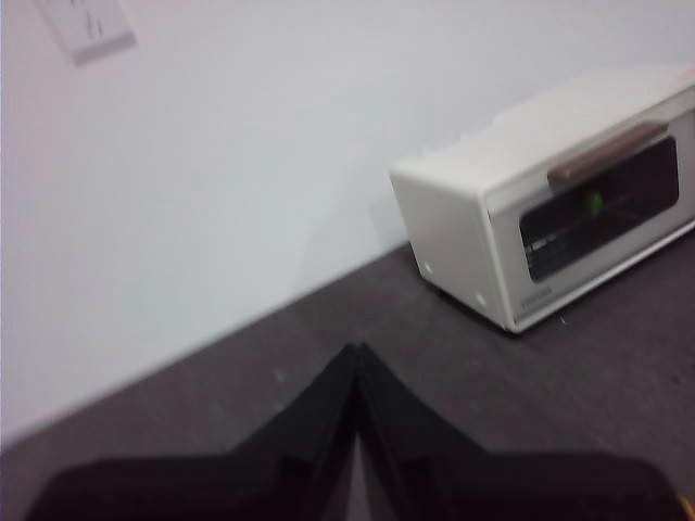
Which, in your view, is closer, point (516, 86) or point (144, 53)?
point (144, 53)

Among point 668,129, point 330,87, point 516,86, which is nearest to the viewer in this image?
point 668,129

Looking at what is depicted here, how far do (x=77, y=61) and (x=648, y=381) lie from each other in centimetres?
76.7

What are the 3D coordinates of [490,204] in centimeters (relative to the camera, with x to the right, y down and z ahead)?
(13.1, -5.5, 48.1)

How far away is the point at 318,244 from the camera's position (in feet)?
2.82

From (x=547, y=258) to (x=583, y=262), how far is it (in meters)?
0.06

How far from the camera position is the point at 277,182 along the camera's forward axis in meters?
0.80

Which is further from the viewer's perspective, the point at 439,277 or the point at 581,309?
the point at 439,277

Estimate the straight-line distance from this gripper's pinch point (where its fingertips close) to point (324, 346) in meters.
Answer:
0.59

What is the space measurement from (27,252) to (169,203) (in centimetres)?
20.0

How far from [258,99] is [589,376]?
0.58 m

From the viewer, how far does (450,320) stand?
0.66 metres

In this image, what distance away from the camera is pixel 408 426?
8.7 centimetres

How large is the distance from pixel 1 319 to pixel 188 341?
25.9cm

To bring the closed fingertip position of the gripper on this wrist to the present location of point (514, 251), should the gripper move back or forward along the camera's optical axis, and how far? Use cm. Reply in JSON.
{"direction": "forward", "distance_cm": 39.1}

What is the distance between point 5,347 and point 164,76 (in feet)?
1.49

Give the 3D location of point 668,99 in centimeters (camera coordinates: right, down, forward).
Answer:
(33.4, -17.3, 52.9)

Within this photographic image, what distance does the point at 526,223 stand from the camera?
0.51 meters

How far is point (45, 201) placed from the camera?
0.68 m

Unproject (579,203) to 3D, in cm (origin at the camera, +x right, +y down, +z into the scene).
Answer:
(23.9, -6.2, 52.9)

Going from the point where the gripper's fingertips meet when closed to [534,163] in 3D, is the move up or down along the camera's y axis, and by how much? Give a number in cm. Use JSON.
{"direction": "up", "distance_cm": 12.6}

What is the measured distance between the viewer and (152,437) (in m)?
0.65

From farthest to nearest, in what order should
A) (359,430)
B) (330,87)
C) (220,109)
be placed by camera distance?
(330,87), (220,109), (359,430)

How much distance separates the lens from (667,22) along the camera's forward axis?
1.01m

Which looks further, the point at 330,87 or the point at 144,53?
the point at 330,87

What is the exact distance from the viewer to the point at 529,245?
0.52m

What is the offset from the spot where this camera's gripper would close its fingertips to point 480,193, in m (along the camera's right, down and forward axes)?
(0.119, -0.095, 0.353)
